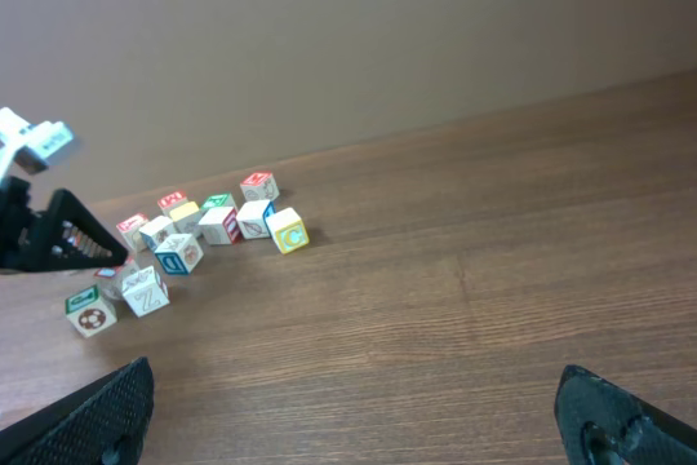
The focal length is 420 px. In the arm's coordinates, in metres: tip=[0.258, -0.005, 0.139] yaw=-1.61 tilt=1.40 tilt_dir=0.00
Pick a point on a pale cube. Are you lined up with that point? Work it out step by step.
Pale cube: at (145, 291)
Going straight down, the gripper lands: below the image
Error right in the image ≈ -0.222 m
Error up in the image ≈ 0.215 m
Image right, in the arm's axes = (cos(yaw), sin(yaw)) = (cos(-1.61), sin(-1.61)) = (-0.039, -0.999)
Image up, in the arm's axes = (-sin(yaw), cos(yaw)) = (0.999, -0.039)
Move = error right · image right + error up · image up = -0.222 · (-0.039, -0.999) + 0.215 · (0.999, -0.039) = (0.223, 0.213) m
Target = tip + move = (0.258, -0.005) + (0.223, 0.213) = (0.481, 0.208) m
Length of the move = √(0.223² + 0.213²) = 0.308 m
Lined up (within 0.02 m)? 0.308 ≥ 0.02, so no
